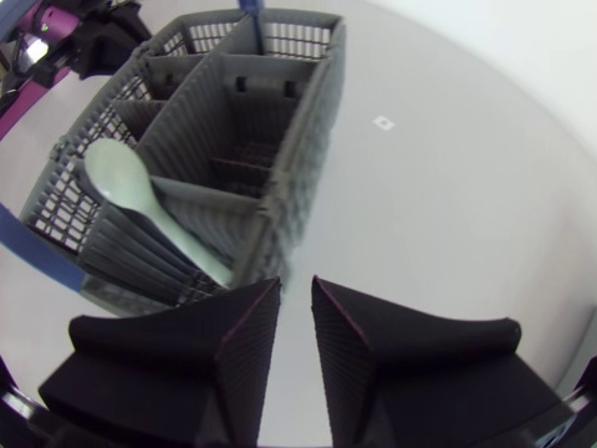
> Is the pale green spoon at pixel (143, 204) nearer to the point the photo was taken from than the spot at pixel (279, 346)?
yes
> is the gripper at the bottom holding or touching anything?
no, it looks empty
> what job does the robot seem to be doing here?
it looks like it's putting a spoon into the divided basket or taking it out.
> What is the distance between the camera and the tiny white tag at pixel (383, 122) in cm? A rough figure will do.
27
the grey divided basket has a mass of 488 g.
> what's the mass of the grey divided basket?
488 g
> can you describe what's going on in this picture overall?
a grey plastic basket with several compartments sits on a pale, plain surface, with a pale green spoon resting in it. two dark gripper fingers reach in from the bottom, and there's another dark mechanical-looking part with some purple at the top left. a small white square mark is on the surface to the right of the basket.
> I want to know how far the spot at pixel (210, 171) is from the camera. In cm, please. A rough figure will do.
20
> Please report the distance between the lens and the basket at pixel (224, 112). In cm, please. A rough figure will do.
19
